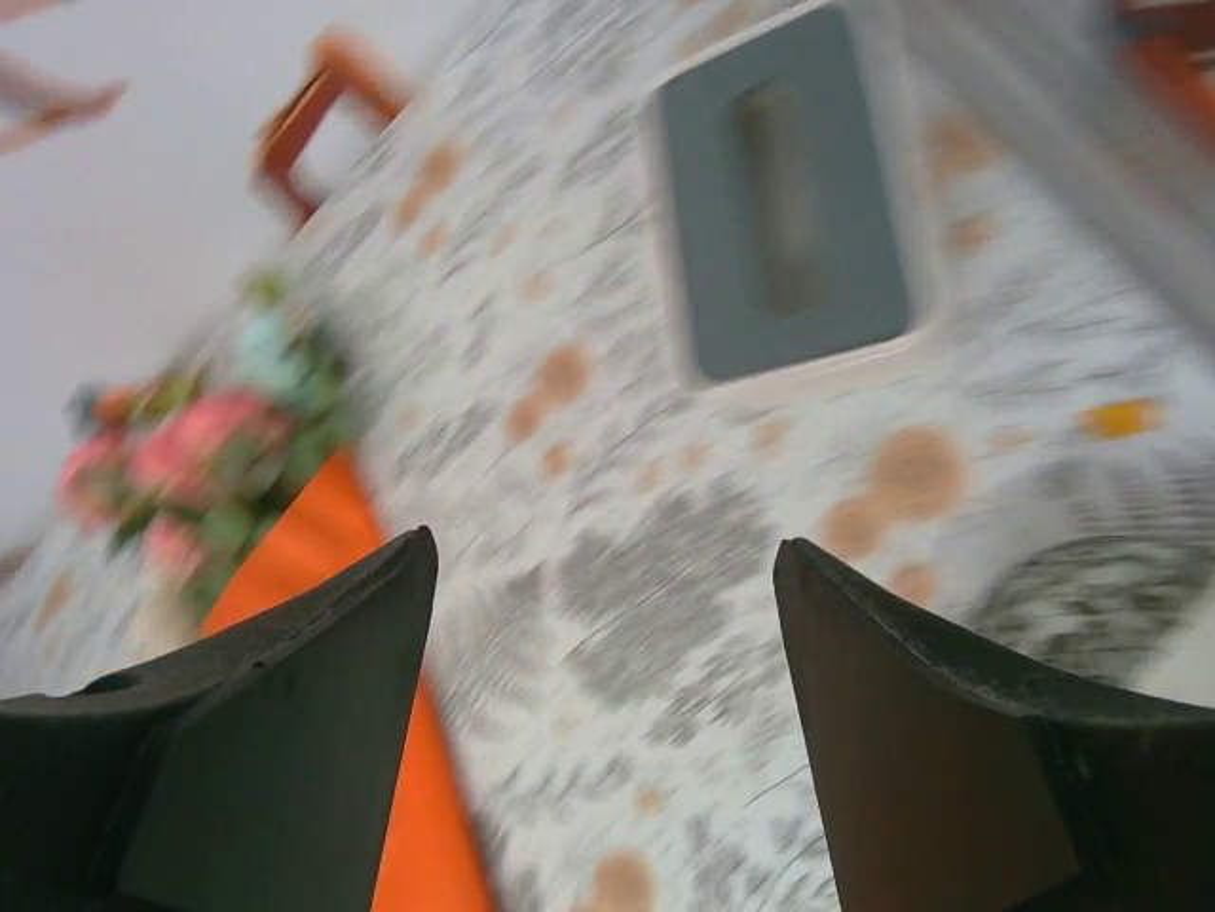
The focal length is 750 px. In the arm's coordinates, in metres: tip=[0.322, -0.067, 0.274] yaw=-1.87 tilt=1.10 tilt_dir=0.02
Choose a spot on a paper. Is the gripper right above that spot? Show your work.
Paper: pixel (304, 553)
Spot straight below the gripper: (880, 555)
Offset right in the image ≈ -0.378 m
Offset up in the image ≈ -0.002 m
Image right, in the arm's axes = (cos(yaw), sin(yaw)) = (cos(-1.87), sin(-1.87)) = (-0.295, -0.956)
Image up, in the arm's axes = (-sin(yaw), cos(yaw)) = (0.956, -0.295)
Move = offset right × image right + offset up × image up = -0.378 × (-0.295, -0.956) + (-0.002) × (0.956, -0.295) = (0.110, 0.362) m
Target = tip + move = (0.322, -0.067) + (0.110, 0.362) = (0.432, 0.295) m
Length of the move = √(0.110² + 0.362²) = 0.378 m
Lined up (within 0.02 m)? 0.378 ≥ 0.02, so no
